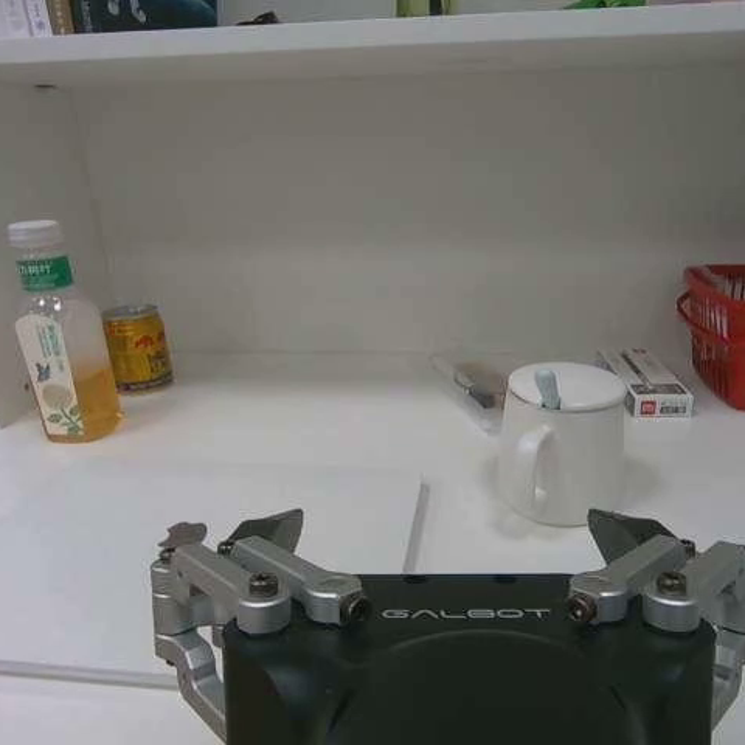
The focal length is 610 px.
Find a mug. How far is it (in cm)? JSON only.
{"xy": [561, 443], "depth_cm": 41.7}
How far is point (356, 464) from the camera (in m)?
0.533
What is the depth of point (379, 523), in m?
0.430
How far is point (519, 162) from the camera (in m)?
0.695
